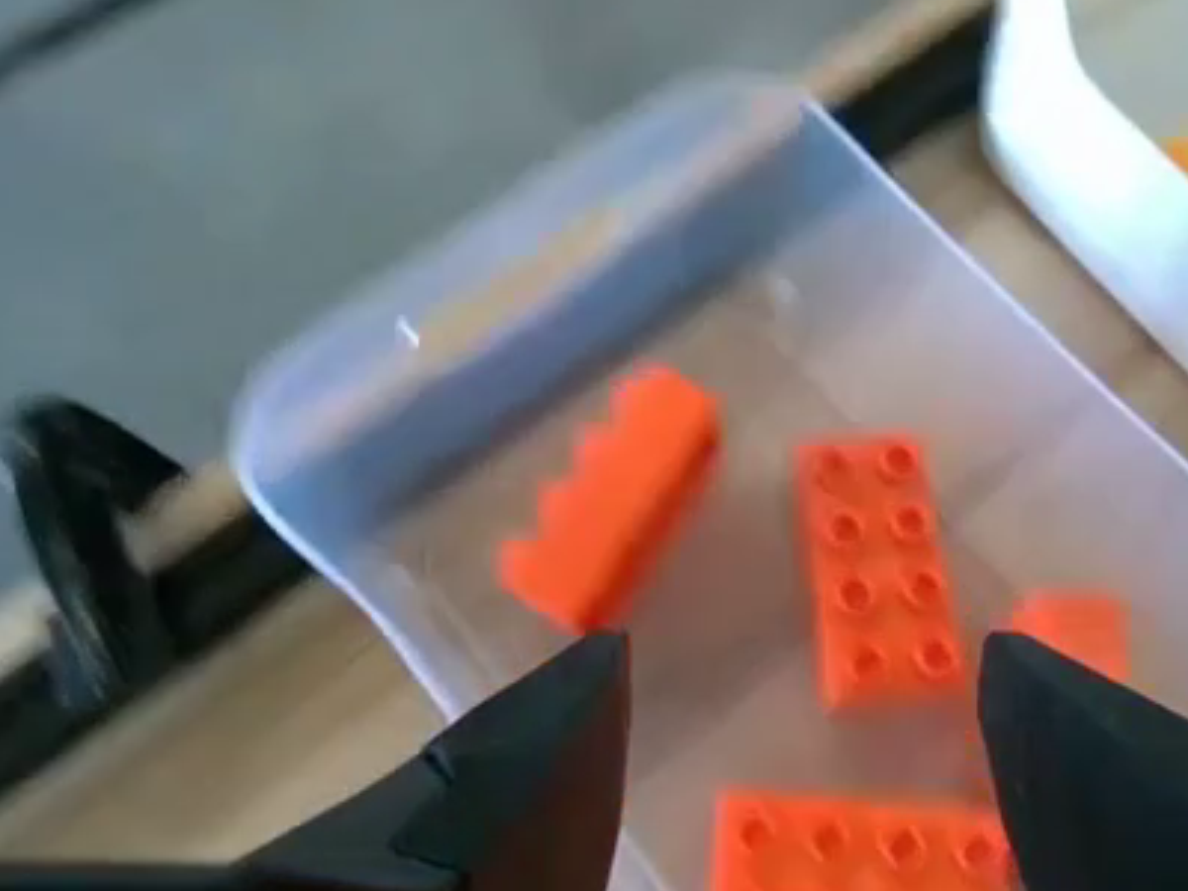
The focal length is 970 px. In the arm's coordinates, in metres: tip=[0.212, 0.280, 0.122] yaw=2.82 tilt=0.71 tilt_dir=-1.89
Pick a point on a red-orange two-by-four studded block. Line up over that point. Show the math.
Red-orange two-by-four studded block: pixel (850, 877)
Spot straight below the gripper: (783, 786)
Gap right in the image: about 0.013 m
Gap up in the image: about -0.021 m
Image right, in the arm's axes = (cos(yaw), sin(yaw)) = (cos(2.82), sin(2.82)) = (-0.949, 0.316)
Image up, in the arm's axes = (-sin(yaw), cos(yaw)) = (-0.316, -0.949)
Move = gap right * image right + gap up * image up = 0.013 * (-0.949, 0.316) + (-0.021) * (-0.316, -0.949) = (-0.006, 0.024) m
Target = tip + move = (0.212, 0.280) + (-0.006, 0.024) = (0.206, 0.304) m
Distance to move = sqrt((-0.006)^2 + 0.024^2) = 0.025 m
Lined up before the move (within 0.02 m)? 0.025 >= 0.02, so no
